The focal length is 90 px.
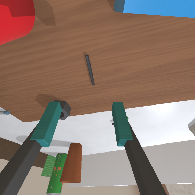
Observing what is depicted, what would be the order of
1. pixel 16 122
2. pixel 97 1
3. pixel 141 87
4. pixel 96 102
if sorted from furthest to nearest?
pixel 16 122 → pixel 96 102 → pixel 141 87 → pixel 97 1

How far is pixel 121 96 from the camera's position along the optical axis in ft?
0.598

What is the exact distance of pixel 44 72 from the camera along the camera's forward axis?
0.477 feet

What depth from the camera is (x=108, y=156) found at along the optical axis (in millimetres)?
517

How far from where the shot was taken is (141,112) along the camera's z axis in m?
0.219

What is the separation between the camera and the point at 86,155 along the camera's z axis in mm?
572

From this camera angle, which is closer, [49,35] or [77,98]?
[49,35]

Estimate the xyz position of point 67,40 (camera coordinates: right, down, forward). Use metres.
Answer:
(-0.038, -0.071, 0.115)

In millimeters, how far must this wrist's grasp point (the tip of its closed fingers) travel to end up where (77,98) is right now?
89

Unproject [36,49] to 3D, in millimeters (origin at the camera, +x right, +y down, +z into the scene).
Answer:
(-80, -64, 122)

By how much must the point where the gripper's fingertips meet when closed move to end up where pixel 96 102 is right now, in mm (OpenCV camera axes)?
(10, 0, 92)

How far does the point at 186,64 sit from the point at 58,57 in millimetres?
187

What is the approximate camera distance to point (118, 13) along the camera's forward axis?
98mm

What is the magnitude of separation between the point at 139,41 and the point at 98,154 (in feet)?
1.947

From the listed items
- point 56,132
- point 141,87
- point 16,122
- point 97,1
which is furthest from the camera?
point 56,132

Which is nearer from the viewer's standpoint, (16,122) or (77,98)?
(77,98)

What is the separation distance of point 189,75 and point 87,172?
60.8 centimetres

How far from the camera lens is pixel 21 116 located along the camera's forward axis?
226mm

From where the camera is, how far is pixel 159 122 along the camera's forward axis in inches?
9.76

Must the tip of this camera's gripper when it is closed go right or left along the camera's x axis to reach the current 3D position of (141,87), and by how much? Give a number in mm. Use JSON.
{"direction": "right", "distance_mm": 91}

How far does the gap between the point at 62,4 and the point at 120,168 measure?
59.7 cm

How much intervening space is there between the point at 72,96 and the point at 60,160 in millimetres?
369

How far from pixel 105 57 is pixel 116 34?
1.13 inches

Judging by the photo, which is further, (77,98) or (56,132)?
(56,132)

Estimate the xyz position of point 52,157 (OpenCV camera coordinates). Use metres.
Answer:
(-0.582, 0.770, 1.190)

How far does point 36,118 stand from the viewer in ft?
0.760

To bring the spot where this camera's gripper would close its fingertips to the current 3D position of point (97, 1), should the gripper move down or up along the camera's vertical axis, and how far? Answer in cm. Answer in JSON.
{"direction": "up", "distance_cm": 10.5}
